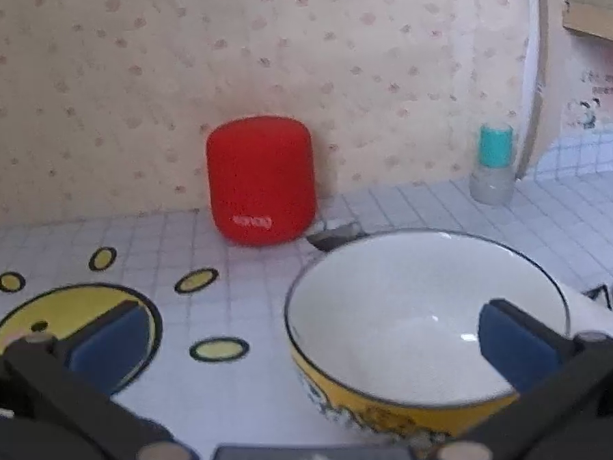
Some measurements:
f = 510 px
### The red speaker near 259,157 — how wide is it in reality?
Best guess: 7.6 cm.

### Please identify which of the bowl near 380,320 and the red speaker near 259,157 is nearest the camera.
I'd say the bowl.

